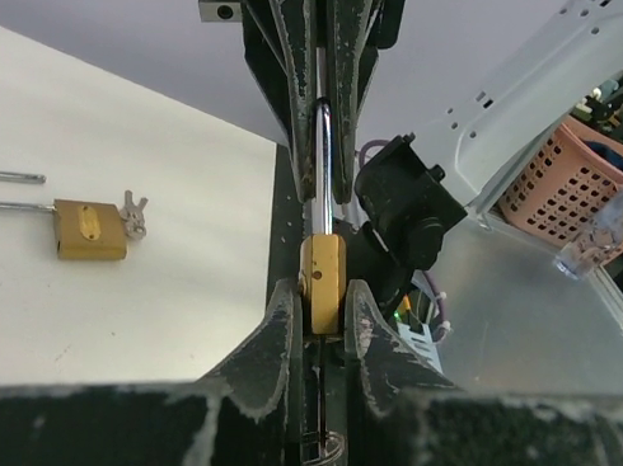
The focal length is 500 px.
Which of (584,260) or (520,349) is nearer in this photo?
(520,349)

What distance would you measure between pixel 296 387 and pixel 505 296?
594 mm

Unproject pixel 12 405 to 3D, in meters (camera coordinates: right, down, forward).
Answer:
(-0.020, 0.012, 0.035)

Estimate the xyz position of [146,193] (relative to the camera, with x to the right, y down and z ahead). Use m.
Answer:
(-0.150, -0.036, 0.459)

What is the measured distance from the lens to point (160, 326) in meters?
0.356

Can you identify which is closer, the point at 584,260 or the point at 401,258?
the point at 401,258

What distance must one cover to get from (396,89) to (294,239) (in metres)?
0.304

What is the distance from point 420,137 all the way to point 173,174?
247 millimetres

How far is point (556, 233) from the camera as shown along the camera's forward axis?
0.794 metres

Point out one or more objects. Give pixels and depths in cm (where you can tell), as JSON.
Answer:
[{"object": "small wire ring", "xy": [324, 446]}, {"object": "silver shackle", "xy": [324, 163], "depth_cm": 14.3}]

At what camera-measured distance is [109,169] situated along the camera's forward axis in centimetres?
46.1

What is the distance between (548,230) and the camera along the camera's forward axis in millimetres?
794

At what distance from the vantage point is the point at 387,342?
95 mm

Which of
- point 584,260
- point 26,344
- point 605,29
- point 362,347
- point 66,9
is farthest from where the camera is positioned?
point 584,260

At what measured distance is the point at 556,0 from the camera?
0.617m

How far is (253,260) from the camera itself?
45.7cm

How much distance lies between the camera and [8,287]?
0.326 m

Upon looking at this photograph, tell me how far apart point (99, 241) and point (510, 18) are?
56.9 cm
